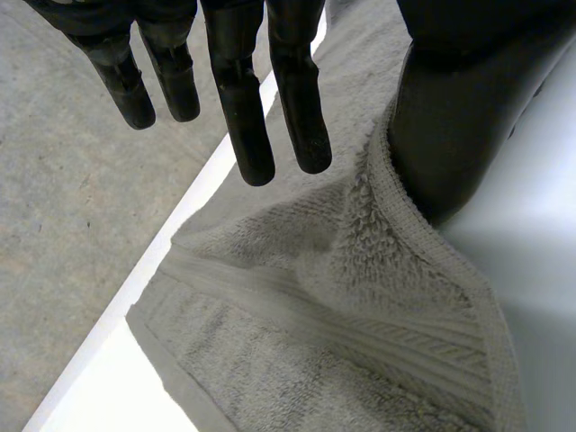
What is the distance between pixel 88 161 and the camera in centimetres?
57.4

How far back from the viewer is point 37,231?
1.768 ft

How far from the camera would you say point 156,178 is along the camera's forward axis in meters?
0.630

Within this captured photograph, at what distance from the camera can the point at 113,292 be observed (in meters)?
0.595

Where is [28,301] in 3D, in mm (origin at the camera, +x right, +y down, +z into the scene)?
(-398, 126, 535)

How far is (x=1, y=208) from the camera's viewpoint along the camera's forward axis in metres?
0.516

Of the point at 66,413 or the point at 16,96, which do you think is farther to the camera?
the point at 16,96

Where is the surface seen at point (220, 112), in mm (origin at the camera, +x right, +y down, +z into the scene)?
(-133, -208, 690)

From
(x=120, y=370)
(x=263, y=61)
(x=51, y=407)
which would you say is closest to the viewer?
(x=120, y=370)

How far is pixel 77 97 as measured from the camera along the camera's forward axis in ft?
1.850

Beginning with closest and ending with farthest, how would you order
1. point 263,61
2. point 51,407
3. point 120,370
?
point 120,370 < point 51,407 < point 263,61

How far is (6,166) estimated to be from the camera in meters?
0.518

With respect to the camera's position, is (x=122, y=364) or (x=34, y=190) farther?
(x=34, y=190)

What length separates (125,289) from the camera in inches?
22.19

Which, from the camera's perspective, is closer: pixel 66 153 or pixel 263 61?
pixel 66 153

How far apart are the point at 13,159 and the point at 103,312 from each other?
273mm

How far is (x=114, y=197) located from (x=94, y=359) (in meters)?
0.273

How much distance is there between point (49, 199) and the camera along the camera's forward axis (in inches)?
21.53

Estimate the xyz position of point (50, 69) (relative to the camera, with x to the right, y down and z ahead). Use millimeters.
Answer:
(-370, -232, 544)

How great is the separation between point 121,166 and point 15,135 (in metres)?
0.148

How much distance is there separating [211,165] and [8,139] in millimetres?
300

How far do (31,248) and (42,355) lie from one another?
16.7cm

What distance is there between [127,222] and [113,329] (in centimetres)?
21.5
